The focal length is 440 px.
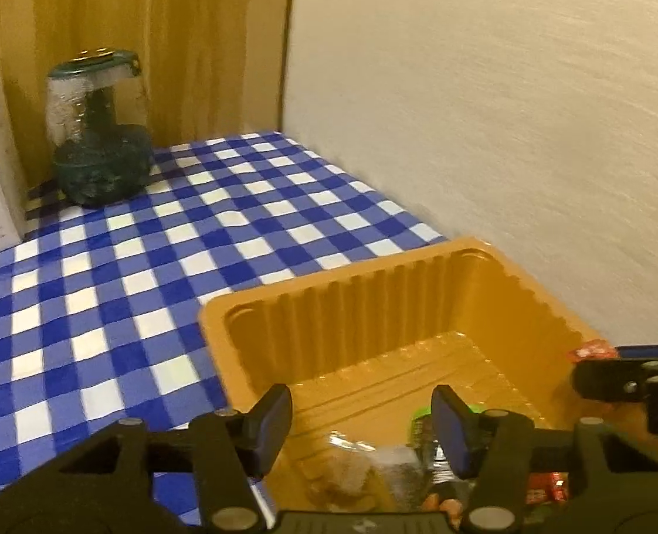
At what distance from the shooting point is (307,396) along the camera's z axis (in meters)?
0.268

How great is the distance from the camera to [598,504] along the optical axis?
5.3 cm

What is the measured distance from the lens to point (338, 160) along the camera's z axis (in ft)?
1.849

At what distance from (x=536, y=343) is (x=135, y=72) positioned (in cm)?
44.7

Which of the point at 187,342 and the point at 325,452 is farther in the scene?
the point at 187,342

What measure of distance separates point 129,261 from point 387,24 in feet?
1.165

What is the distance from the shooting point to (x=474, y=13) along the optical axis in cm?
32.7

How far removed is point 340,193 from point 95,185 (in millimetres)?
276

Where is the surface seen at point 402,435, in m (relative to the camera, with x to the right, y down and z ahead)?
(0.043, 0.101, 0.248)

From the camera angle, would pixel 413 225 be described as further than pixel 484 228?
Yes

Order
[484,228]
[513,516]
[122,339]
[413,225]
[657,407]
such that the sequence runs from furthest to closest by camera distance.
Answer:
1. [413,225]
2. [484,228]
3. [122,339]
4. [657,407]
5. [513,516]

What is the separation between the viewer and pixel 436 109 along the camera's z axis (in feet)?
1.322

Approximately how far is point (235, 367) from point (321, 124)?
0.441 m

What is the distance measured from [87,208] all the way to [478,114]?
420 millimetres

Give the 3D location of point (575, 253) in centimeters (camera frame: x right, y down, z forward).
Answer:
(20.1, -1.3, 31.8)

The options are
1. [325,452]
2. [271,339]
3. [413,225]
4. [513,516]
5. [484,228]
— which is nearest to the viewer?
[513,516]

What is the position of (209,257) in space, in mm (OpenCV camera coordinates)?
(-108, -10, 383)

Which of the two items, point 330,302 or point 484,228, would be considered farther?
point 484,228

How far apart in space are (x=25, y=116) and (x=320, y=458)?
0.512 meters

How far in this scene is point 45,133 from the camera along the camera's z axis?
0.451m

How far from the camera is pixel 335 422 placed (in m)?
0.253

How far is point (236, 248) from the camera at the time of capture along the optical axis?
39.7cm

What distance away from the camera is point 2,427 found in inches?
8.60
